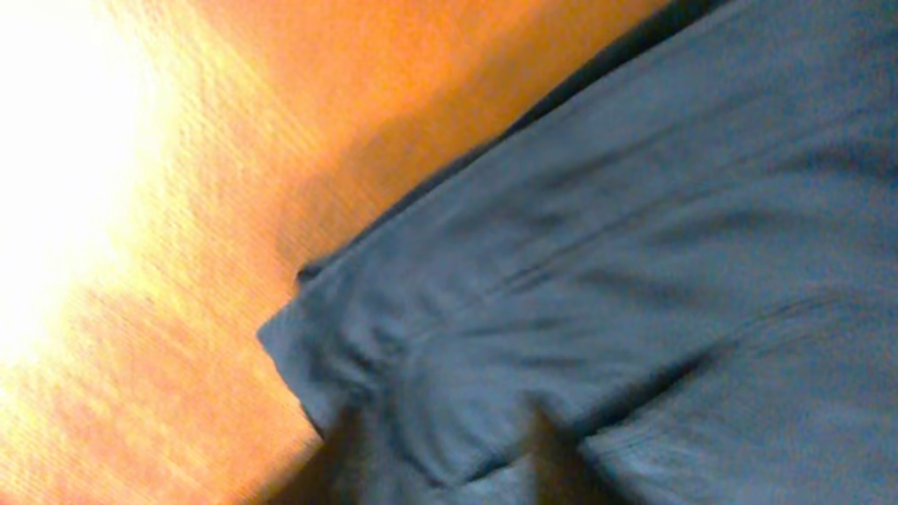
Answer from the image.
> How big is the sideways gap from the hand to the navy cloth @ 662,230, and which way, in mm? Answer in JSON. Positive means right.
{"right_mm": 73}
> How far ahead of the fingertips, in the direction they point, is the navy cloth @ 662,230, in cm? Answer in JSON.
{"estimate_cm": 7.1}
